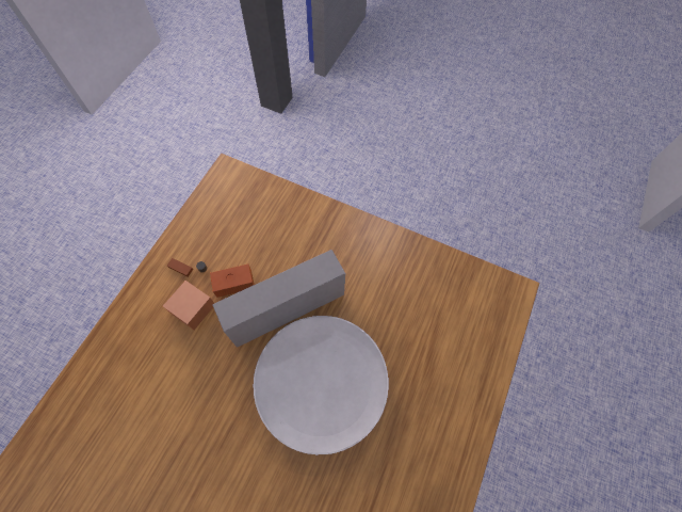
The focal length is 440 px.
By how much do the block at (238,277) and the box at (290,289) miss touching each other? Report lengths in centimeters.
around 4.1 centimetres
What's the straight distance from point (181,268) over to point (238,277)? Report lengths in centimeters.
around 12.4 centimetres
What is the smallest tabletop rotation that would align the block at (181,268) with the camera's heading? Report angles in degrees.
around 66 degrees
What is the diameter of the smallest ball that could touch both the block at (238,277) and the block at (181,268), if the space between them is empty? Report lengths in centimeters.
around 4.8 centimetres
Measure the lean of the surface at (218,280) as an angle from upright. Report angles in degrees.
around 90 degrees
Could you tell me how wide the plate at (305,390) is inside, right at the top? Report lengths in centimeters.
around 22.9 centimetres
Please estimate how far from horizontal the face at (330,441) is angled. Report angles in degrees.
around 24 degrees
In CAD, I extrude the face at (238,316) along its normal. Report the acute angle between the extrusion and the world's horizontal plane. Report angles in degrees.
around 89 degrees
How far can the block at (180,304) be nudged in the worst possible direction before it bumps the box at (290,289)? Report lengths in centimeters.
around 4.1 centimetres
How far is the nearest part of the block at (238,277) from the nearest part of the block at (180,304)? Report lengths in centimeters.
around 1.2 centimetres
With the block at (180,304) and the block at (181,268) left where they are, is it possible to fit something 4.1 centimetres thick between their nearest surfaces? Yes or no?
no
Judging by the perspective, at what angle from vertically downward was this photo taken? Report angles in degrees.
around 25 degrees
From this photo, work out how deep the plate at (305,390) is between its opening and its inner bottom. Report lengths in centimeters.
around 2.3 centimetres
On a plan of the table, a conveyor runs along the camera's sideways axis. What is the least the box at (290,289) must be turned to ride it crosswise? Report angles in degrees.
around 60 degrees
